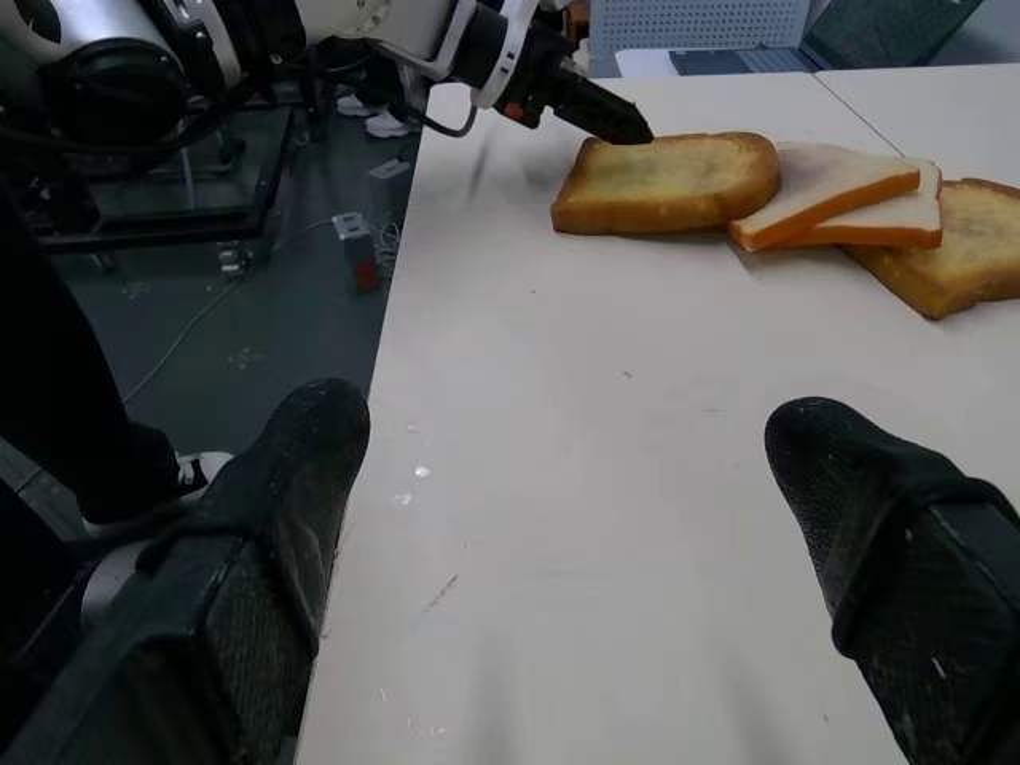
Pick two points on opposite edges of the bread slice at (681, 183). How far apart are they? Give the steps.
Physical size ~ 13.5 cm
Opposite edges: (563, 189), (778, 179)
Size in pixels = sqrt((778 - 563)**2 + (189 - 179)**2) = 215 px
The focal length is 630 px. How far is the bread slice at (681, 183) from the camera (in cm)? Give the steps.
Distance from the camera = focal length * physical size / size in pixels = 630 * 13.5 / 215 = 39.6 cm
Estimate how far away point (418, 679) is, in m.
0.21
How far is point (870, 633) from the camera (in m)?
0.08
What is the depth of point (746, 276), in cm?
37.1
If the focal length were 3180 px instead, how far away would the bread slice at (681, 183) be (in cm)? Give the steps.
Distance from the camera = focal length * physical size / size in pixels = 3180 * 13.5 / 215 = 199.7 cm
